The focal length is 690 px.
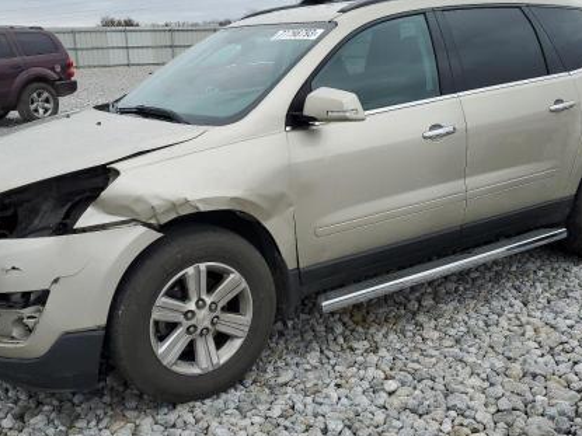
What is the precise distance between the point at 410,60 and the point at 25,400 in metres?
2.63

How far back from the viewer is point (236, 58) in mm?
3874

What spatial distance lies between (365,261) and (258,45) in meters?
1.34

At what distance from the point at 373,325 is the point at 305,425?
105 centimetres

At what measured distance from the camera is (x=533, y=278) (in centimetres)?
458

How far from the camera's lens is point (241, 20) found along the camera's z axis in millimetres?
4455

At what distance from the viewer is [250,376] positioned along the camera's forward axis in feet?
11.4

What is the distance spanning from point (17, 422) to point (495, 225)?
109 inches

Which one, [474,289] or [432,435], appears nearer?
[432,435]

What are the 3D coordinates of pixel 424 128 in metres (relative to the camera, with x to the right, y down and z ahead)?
(0.70, -0.47, 3.64)

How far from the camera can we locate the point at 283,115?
3.28 m

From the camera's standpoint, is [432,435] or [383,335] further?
[383,335]

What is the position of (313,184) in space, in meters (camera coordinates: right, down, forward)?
(0.11, -0.16, 3.30)

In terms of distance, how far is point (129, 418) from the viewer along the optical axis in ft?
10.3

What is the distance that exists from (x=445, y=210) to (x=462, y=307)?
71 centimetres

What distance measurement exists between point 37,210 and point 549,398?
2411 mm

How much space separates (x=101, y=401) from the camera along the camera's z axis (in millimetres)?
3296

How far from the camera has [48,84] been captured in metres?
13.1

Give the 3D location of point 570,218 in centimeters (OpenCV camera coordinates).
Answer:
(185, 0, 458)

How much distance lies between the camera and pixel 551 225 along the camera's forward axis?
4.51m

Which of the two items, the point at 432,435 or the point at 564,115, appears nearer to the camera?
the point at 432,435
